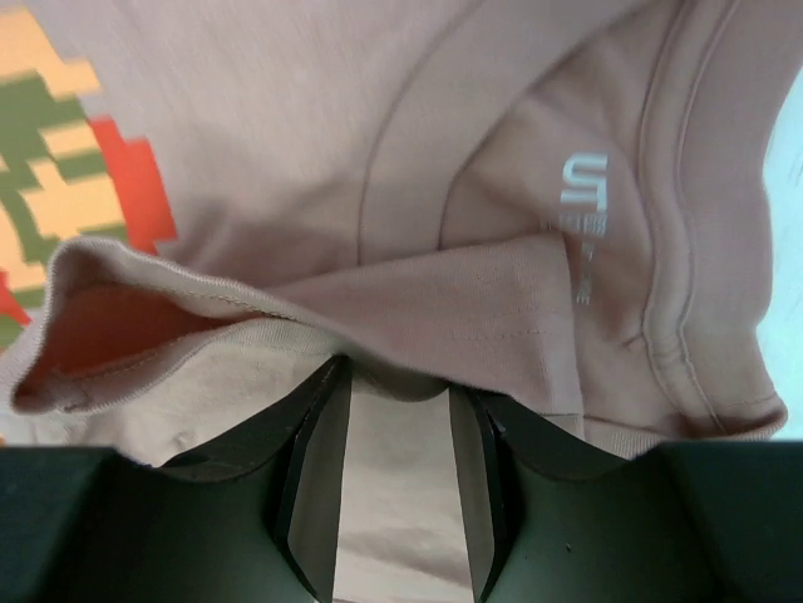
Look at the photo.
[INFO] depth to the graphic at (63, 189): 5 in.
[INFO] the t-shirt at (414, 295) distance from viewpoint: 5 in.
[INFO] L/R offset to the graphic at (63, 189): Left by 4 in.
